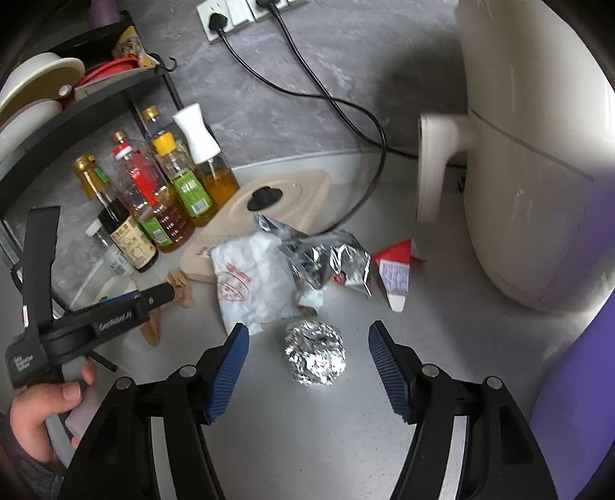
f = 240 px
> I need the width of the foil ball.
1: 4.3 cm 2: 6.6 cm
1
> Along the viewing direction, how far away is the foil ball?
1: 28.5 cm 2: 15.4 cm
2
